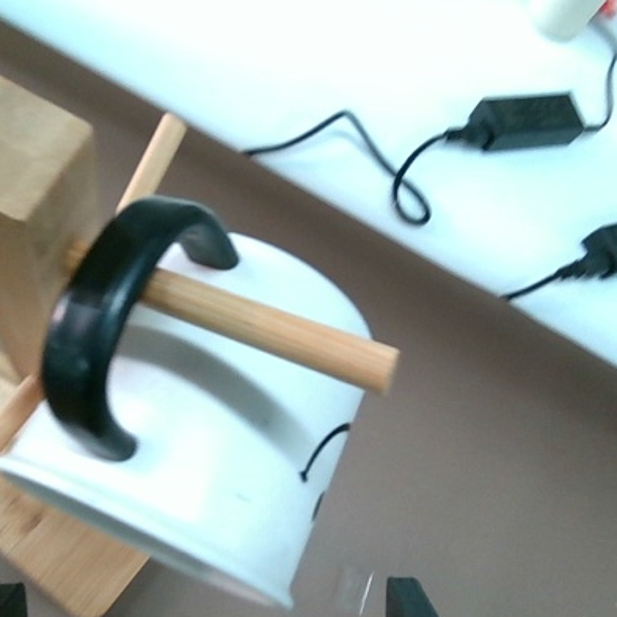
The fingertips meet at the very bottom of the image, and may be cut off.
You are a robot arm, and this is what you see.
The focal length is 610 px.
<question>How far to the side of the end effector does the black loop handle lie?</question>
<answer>About 18 millimeters left.</answer>
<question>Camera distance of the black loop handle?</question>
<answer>Maybe 120 millimeters.</answer>
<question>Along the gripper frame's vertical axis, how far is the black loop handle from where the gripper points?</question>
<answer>Roughly 80 millimeters up.</answer>
